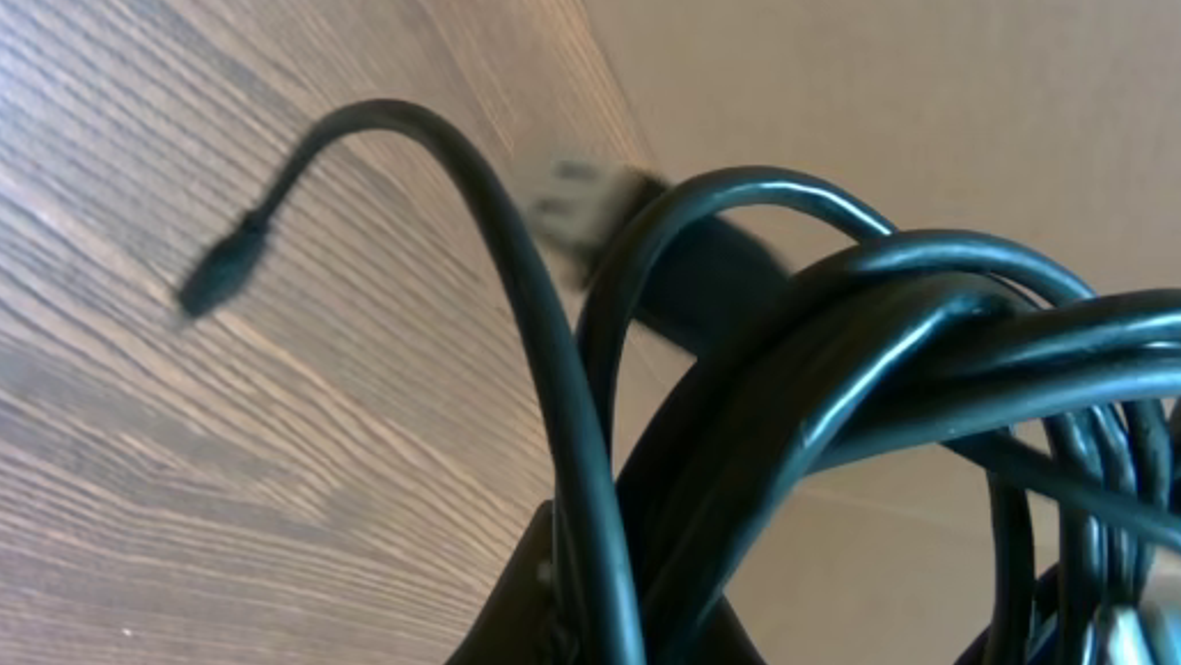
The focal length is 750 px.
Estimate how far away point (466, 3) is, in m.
0.491
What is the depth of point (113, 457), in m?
0.317
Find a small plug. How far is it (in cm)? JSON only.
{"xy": [214, 283], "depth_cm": 35.1}
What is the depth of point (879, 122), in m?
0.634
